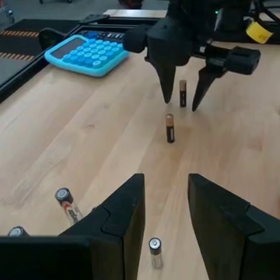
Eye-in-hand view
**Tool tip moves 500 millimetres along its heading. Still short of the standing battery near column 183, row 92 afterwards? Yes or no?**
no

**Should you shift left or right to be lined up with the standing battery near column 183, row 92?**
right

